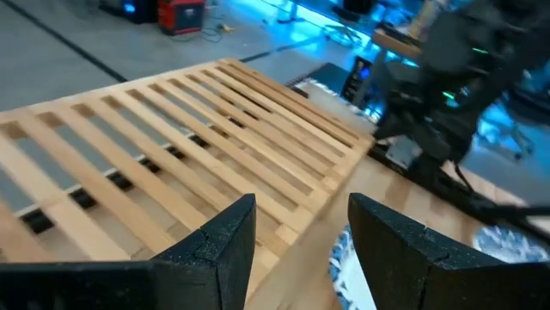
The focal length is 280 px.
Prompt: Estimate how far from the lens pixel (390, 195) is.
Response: Its depth is about 0.561 metres.

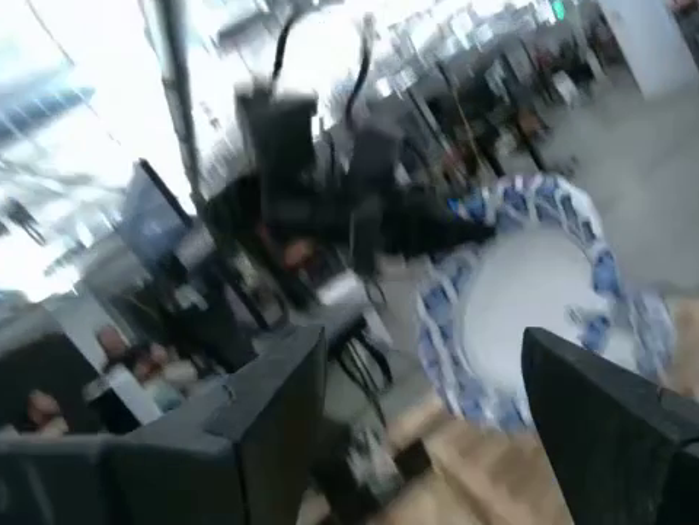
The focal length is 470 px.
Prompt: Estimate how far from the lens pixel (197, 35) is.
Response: Its depth is about 3.955 metres.

